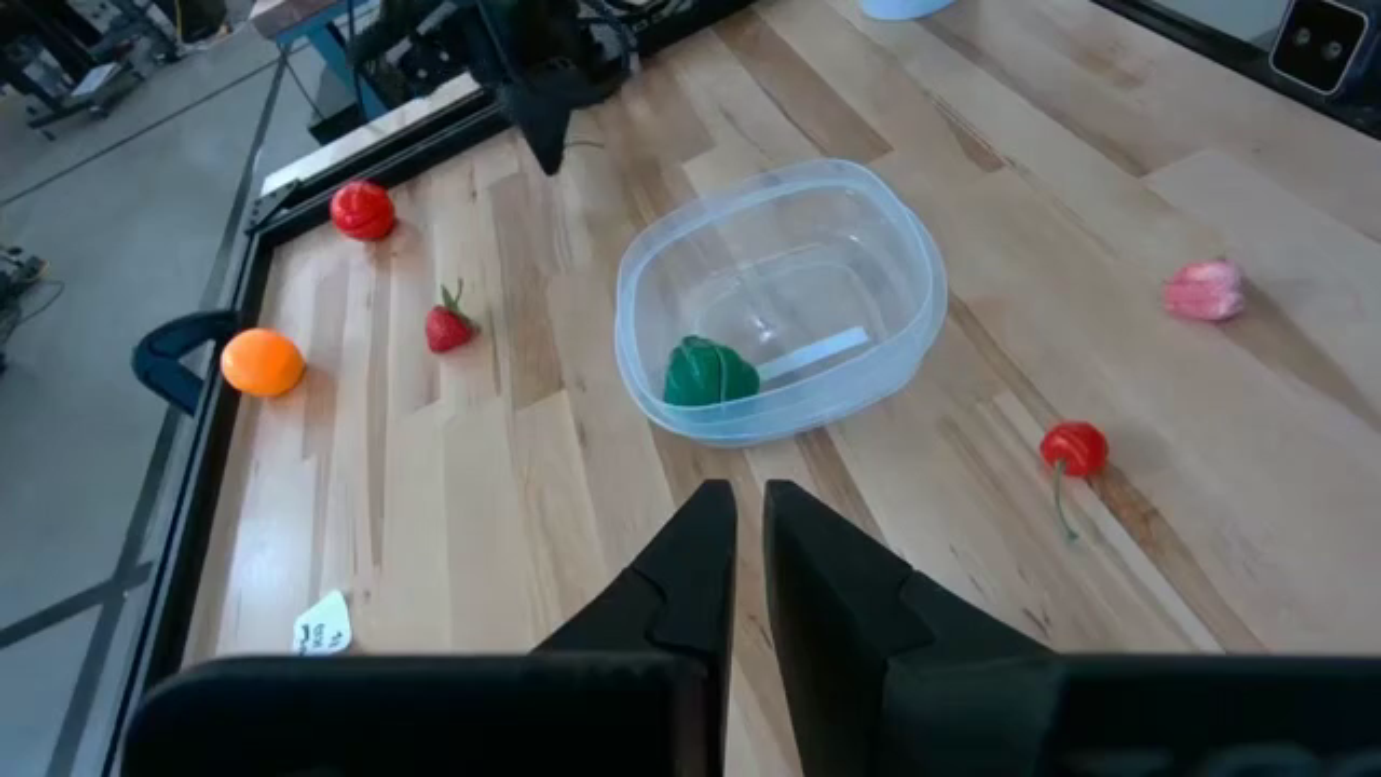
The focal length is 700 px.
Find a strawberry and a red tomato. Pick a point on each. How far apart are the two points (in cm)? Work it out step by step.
Strawberry: at (454, 326), depth ≈ 49.1 cm
Red tomato: at (1075, 443), depth ≈ 29.2 cm
Offset in the image plane ≈ 33.6 cm
Depth offset = 49.1 − 29.2 = 19.9 cm
Total distance = √(offset in the image plane² + depth offset²) = √(33.6² + 19.9²) = 39.1 cm
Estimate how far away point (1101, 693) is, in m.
0.036
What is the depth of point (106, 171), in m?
3.902
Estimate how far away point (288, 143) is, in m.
3.275
